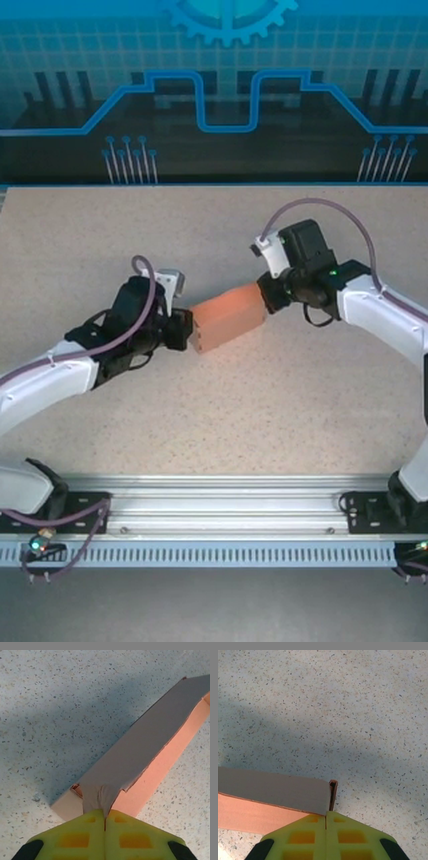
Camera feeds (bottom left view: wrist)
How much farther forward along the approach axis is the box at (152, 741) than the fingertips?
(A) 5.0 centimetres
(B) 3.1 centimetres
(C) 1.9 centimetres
(A) 5.0 centimetres
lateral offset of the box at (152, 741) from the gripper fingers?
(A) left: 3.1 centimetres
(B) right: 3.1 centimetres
(B) right: 3.1 centimetres
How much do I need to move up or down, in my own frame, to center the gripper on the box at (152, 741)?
up: 1.8 centimetres
